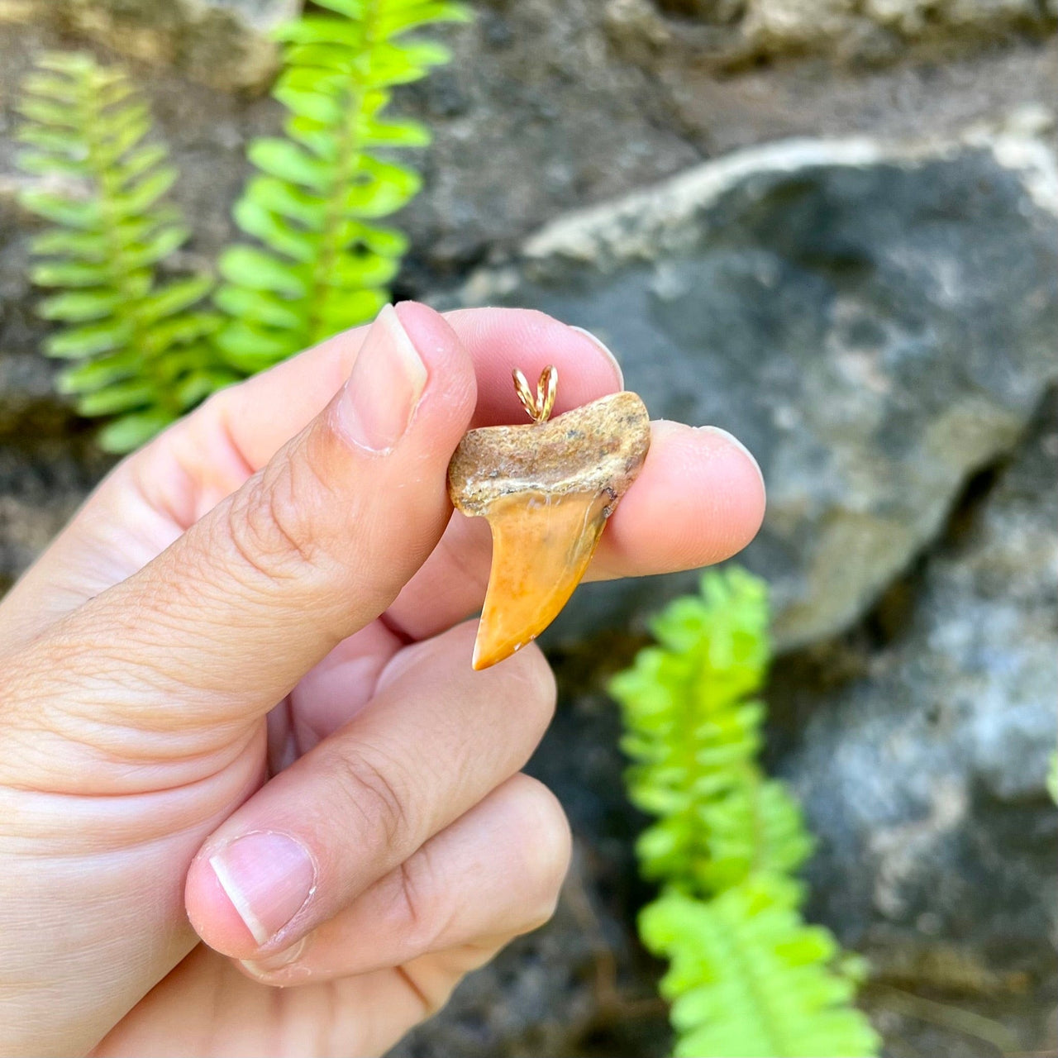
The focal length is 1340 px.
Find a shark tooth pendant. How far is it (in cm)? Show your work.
Pixel: (544, 502)
Opposite edges: (483, 668), (593, 401)
Apparent span = sqrt((593 - 483)**2 + (668 - 401)**2) = 289 px
Physical span ~ 4.2 cm
Depth = focal length * physical span / apparent span = 1340 * 4.2 / 289 = 19.5 cm
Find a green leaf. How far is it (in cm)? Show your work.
Pixel: (113, 255)
Opposite edges: (69, 59), (151, 433)
Apparent span = sqrt((151 - 69)**2 + (433 - 59)**2) = 383 px
Physical span ~ 8.6 cm
Depth = focal length * physical span / apparent span = 1340 * 8.6 / 383 = 30.1 cm
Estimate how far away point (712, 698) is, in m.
0.326
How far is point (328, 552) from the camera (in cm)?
18.9
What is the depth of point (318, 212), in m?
0.288
